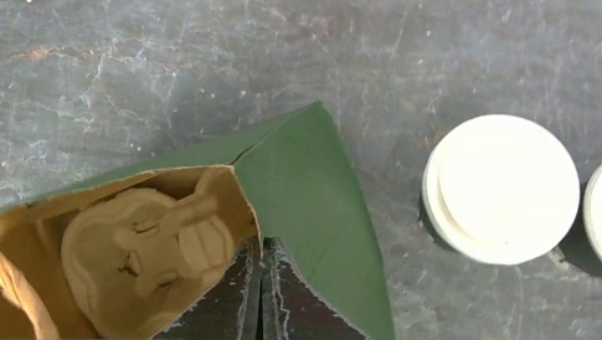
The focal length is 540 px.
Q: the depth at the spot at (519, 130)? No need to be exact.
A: 33 centimeters
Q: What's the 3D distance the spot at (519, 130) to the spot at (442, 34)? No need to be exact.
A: 17 centimeters
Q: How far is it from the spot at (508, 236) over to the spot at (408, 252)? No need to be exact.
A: 12 centimeters
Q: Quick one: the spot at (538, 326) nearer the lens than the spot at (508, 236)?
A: no
